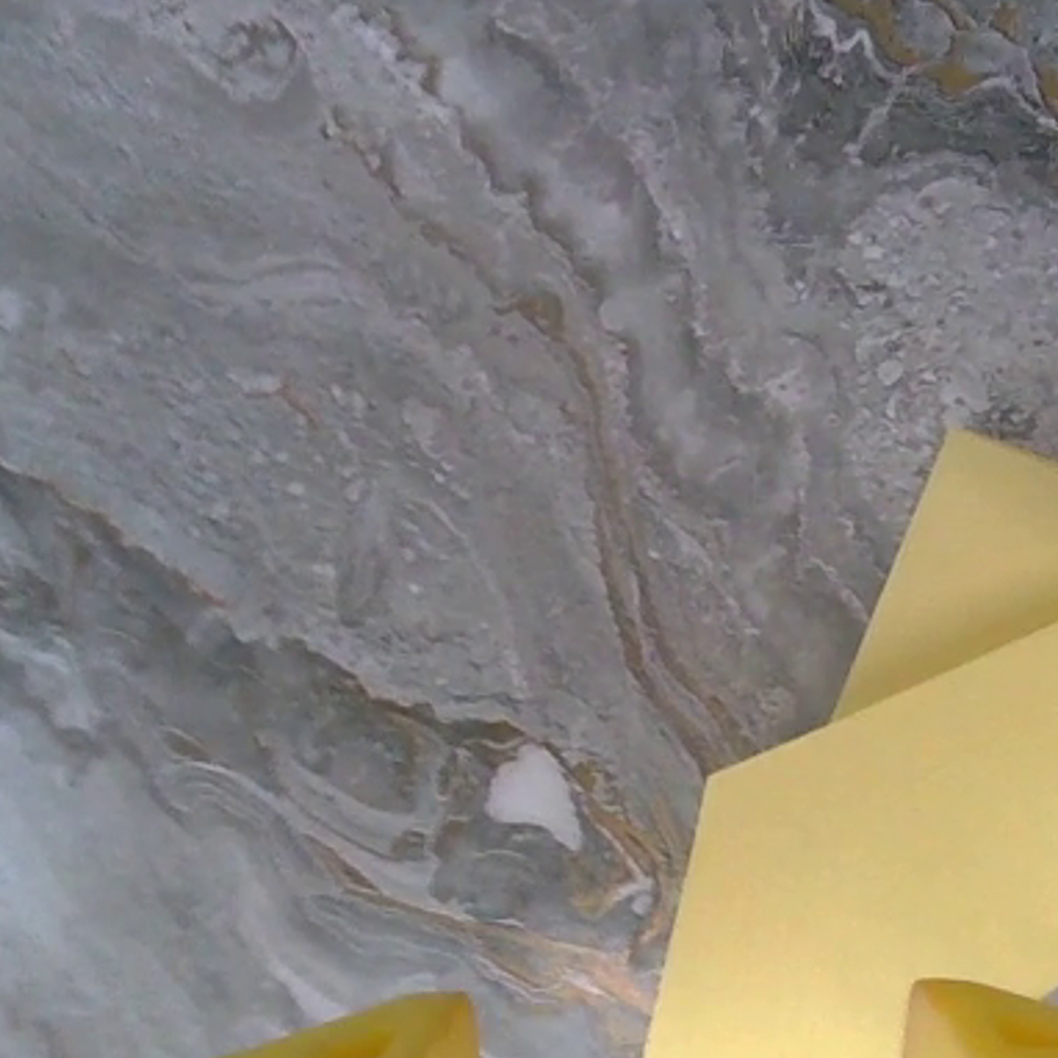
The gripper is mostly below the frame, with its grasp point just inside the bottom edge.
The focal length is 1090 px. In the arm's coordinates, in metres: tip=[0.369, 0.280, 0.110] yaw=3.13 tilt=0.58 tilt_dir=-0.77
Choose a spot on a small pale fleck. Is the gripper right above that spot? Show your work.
Small pale fleck: pixel (535, 790)
Where the gripper would land: (910, 835)
Offset right in the picture ≈ -0.077 m
Offset up in the picture ≈ -0.001 m
Picture right, in the arm's axes = (cos(yaw), sin(yaw)) = (cos(3.13), sin(3.13)) = (-1.000, 0.012)
Picture up, in the arm's axes = (-sin(yaw), cos(yaw)) = (-0.012, -1.000)
Move = offset right * picture right + offset up * picture up = -0.077 * (-1.000, 0.012) + (-0.001) * (-0.012, -1.000) = (0.077, 0.000) m
Target = tip + move = (0.369, 0.280) + (0.077, 0.000) = (0.446, 0.280) m
Distance to move = sqrt(0.077^2 + 0.000^2) = 0.077 m
Lined up (within 0.02 m)? 0.077 >= 0.02, so no
